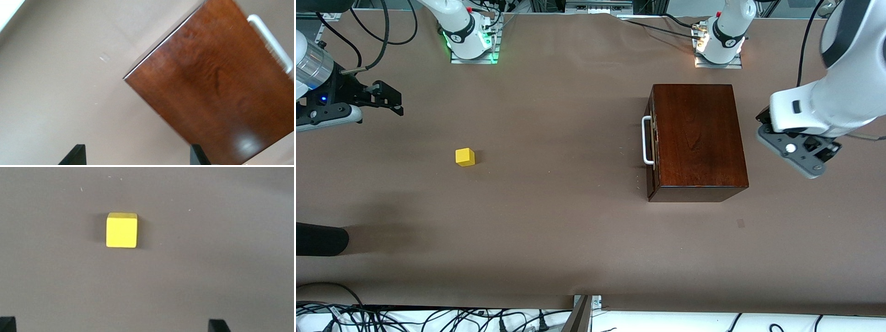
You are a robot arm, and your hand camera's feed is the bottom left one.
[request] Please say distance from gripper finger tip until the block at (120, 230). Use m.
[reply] Approximately 0.369m
